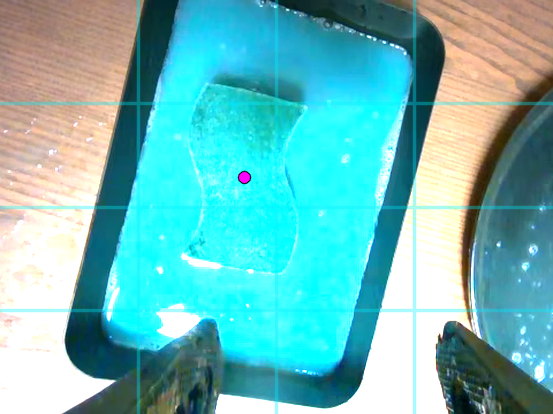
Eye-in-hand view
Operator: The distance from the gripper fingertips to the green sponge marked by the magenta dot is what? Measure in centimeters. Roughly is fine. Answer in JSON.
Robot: {"value_cm": 17}
